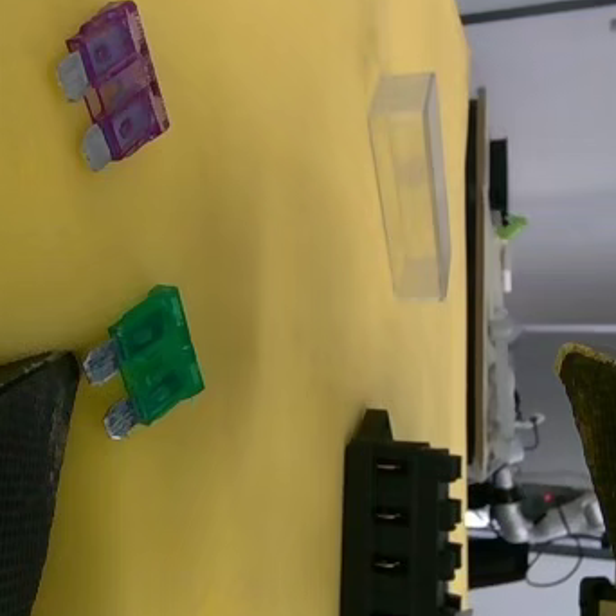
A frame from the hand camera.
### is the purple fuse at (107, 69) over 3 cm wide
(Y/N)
N.

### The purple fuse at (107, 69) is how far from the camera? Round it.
10 cm.

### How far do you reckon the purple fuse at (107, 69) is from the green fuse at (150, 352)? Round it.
4 cm.

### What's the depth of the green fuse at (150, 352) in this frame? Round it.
11 cm.

